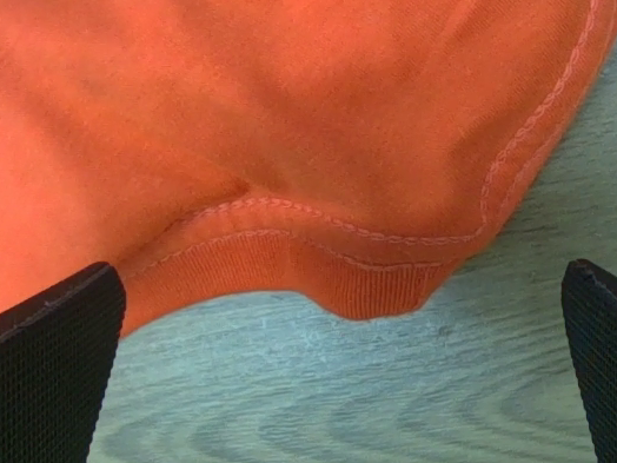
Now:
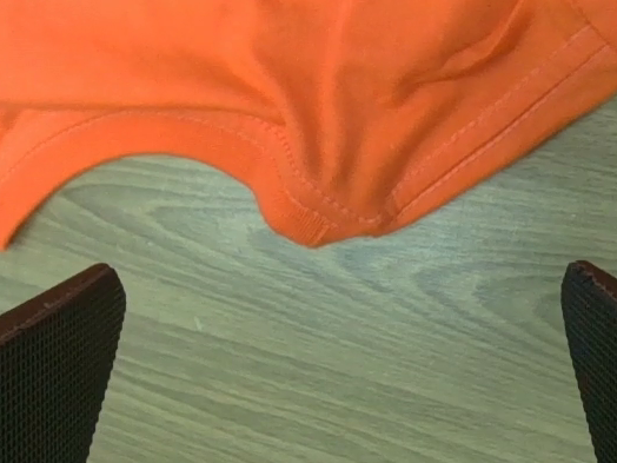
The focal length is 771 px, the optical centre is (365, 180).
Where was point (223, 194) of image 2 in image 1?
out of view
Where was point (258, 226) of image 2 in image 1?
hidden
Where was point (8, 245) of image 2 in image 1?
out of view
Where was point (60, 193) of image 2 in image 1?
out of view
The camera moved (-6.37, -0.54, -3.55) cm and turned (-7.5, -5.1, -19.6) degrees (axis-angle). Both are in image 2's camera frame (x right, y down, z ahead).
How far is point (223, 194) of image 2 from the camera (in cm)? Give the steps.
Match in image 1: out of view, so can't triangulate
Depth ≈ 29.1 cm
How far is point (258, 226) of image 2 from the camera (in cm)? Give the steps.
Match in image 1: hidden, so can't triangulate
Depth ≈ 28.7 cm
